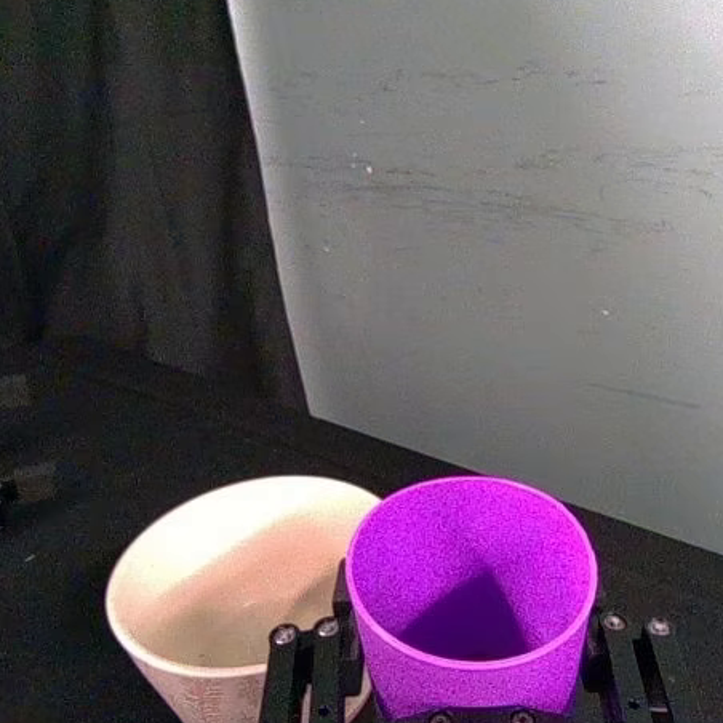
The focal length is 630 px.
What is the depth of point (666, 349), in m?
0.673
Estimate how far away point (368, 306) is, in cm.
89.6
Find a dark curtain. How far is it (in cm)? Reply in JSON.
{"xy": [72, 171], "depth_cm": 79.1}
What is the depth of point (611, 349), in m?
0.709
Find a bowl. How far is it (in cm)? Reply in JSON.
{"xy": [232, 587], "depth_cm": 33.9}
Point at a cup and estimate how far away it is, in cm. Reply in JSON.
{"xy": [471, 591], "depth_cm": 16.0}
